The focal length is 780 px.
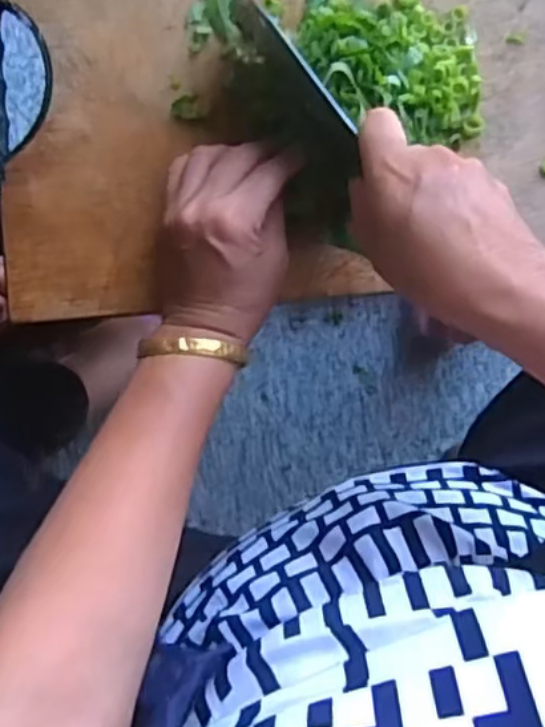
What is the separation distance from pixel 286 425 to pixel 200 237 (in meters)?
0.488

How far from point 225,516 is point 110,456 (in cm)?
51.0

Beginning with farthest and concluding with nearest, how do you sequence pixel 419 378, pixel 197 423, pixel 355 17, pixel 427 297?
pixel 419 378 > pixel 355 17 > pixel 197 423 > pixel 427 297

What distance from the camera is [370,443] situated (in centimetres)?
86.4

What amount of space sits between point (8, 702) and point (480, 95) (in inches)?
15.66

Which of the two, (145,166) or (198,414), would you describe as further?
(145,166)

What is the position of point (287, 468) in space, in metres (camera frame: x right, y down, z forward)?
(0.017, 0.114, 0.867)

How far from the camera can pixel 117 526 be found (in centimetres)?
35.5

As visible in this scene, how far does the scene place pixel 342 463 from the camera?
2.836 ft

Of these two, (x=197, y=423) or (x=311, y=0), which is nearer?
(x=197, y=423)

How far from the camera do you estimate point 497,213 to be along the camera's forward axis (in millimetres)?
346

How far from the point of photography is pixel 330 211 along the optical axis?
1.489ft

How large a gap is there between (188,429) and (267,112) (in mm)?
200

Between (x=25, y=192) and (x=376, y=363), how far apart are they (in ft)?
1.611

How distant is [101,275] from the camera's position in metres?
0.461

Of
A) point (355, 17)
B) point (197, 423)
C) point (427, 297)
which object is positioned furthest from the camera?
point (355, 17)

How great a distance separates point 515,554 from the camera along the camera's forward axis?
0.400 meters

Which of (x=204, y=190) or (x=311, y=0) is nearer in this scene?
(x=204, y=190)

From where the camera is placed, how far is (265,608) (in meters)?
0.404

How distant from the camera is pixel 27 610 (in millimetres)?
325

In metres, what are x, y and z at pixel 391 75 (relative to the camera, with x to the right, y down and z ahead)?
(0.068, -0.166, 0.434)

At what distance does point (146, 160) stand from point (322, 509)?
22.9 cm

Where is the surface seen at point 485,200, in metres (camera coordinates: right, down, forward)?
(0.097, -0.074, 0.348)
